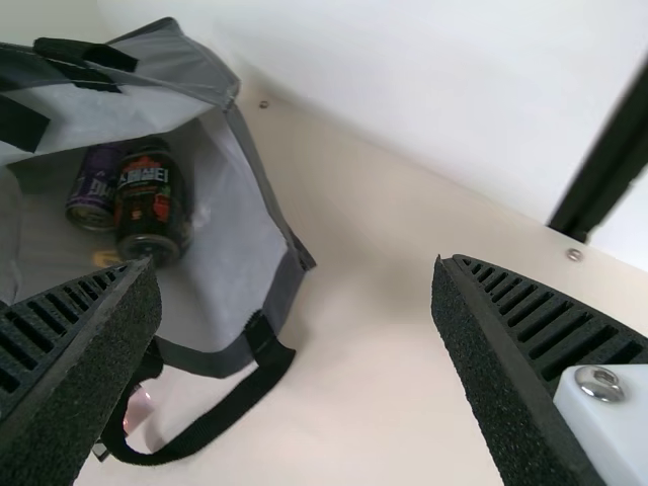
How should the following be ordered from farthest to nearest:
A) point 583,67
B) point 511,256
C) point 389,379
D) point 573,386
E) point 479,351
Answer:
1. point 511,256
2. point 389,379
3. point 583,67
4. point 479,351
5. point 573,386

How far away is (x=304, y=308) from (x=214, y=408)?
120 mm

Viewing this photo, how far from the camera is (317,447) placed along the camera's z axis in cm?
32.2

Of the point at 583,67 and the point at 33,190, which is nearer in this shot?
the point at 583,67

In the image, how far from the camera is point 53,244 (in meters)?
0.425

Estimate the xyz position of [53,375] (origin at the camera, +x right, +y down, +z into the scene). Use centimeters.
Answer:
(-4.7, 2.3, 6.9)

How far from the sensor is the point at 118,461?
331 mm

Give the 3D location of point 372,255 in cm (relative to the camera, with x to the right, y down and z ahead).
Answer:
(4.9, 1.4, 41.7)

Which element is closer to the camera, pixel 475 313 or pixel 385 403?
pixel 475 313

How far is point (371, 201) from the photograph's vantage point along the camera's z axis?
17.97 inches

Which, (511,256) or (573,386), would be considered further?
(511,256)

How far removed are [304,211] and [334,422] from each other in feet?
0.751

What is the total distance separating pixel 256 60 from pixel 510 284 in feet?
1.766

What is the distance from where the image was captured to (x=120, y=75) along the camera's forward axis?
8.67 inches

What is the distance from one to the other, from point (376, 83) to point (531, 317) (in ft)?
1.306

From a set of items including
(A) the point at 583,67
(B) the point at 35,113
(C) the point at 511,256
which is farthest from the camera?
(C) the point at 511,256

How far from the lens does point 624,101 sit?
0.286m

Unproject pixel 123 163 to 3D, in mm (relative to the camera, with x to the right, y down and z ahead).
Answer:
(-229, -89, 448)

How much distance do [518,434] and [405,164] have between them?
1.446 feet

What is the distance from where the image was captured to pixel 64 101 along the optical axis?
9.08 inches

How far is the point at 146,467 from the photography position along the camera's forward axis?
32.6 cm

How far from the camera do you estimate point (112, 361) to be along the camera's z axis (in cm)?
8.7

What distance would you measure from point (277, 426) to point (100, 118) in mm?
267
